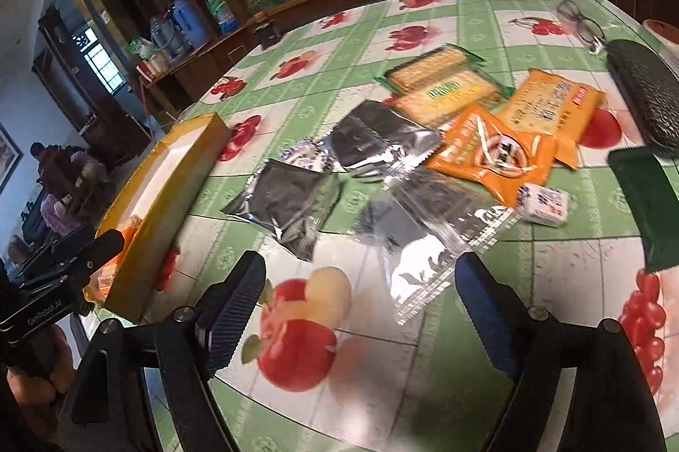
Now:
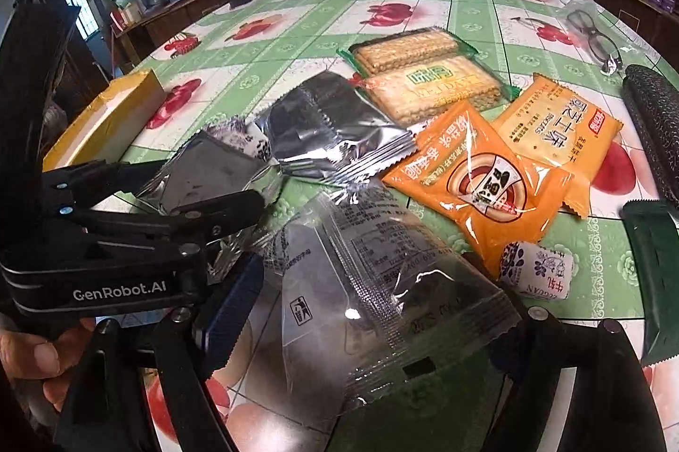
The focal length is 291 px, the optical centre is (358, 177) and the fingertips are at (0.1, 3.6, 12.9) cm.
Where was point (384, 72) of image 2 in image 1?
[413, 90]
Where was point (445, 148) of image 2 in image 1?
[465, 137]
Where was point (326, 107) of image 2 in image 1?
[373, 126]
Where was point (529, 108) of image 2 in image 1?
[525, 97]
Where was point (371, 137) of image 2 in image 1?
[410, 140]
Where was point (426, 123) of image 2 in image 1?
[450, 123]
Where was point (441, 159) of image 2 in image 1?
[464, 145]
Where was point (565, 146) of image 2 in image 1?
[553, 119]
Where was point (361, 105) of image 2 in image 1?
[398, 120]
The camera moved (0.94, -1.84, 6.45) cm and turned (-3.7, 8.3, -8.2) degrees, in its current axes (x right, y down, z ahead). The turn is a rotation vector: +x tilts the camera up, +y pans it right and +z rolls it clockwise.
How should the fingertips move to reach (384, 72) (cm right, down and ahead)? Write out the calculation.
In image 1: (413, 90)
Lens distortion: small
Without the rotation = (413, 90) rotated by (3.7, -8.3, 8.2) degrees = (384, 77)
Shift in y = 77 - 72 = 5 px, too small to triangulate
Depth by eye: about 19.5 cm
Right of the camera: about 1.9 cm
Down from the camera: about -7.4 cm
From the fingertips = (right, down, depth) - fingertips = (1.9, -7.4, 19.5) - (0.1, 3.6, 12.9) = (1.8, -11.0, 6.6) cm
Between the fingers? no
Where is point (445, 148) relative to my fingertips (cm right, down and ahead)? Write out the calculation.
In image 1: (465, 137)
Lens distortion: too large to triangulate
Depth by eye: about 14.1 cm
Right of the camera: about 4.4 cm
Down from the camera: about -1.4 cm
From the fingertips = (right, down, depth) - fingertips = (4.4, -1.4, 14.1) - (0.1, 3.6, 12.9) = (4.3, -5.0, 1.2) cm
Between the fingers? no
